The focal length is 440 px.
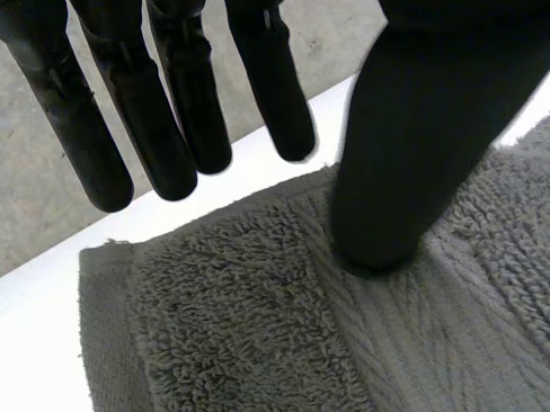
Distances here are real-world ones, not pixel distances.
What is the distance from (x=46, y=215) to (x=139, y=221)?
143mm

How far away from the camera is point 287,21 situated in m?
0.69

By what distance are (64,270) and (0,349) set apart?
135 mm

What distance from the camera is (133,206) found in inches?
23.23

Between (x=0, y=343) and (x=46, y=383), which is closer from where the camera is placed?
(x=46, y=383)

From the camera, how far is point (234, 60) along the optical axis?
2.165 feet

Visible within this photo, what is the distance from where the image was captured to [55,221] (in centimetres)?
57.6

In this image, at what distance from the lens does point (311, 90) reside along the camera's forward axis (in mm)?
732

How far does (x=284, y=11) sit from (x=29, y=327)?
22.14 inches

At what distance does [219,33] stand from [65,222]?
0.34 m

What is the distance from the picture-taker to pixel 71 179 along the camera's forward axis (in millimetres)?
578

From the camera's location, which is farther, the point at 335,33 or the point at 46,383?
the point at 335,33

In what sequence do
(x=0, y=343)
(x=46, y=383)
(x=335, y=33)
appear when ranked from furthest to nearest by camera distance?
1. (x=335, y=33)
2. (x=0, y=343)
3. (x=46, y=383)

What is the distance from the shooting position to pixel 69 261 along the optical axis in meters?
0.49

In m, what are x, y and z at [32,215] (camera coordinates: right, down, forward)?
(-0.320, 0.013, 0.562)

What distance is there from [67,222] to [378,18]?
1.976ft

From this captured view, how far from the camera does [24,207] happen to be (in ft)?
1.82

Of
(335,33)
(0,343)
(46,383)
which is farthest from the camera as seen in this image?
(335,33)

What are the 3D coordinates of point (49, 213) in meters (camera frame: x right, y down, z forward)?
(-0.301, 0.010, 0.571)

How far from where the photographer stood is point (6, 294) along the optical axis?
0.47 m

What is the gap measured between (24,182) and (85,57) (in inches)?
7.09

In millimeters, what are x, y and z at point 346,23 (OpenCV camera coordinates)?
(117, -302, 743)
